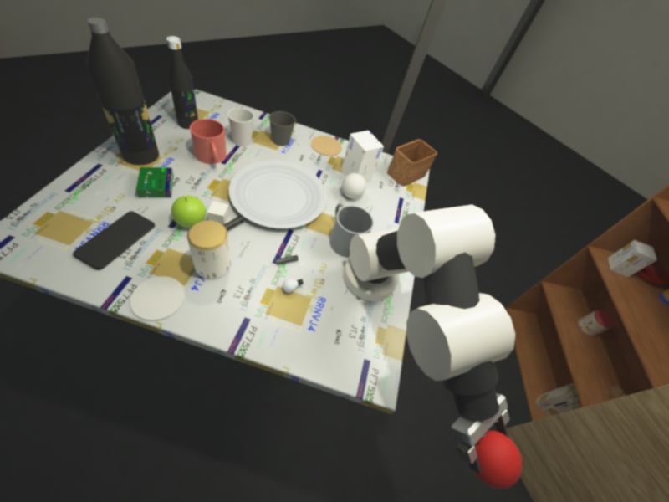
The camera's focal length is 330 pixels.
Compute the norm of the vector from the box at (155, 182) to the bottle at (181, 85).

Around 286 mm

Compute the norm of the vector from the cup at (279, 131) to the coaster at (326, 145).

Around 162 mm

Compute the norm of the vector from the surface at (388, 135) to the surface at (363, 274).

Around 1386 mm

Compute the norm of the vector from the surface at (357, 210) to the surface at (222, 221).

Around 320 mm

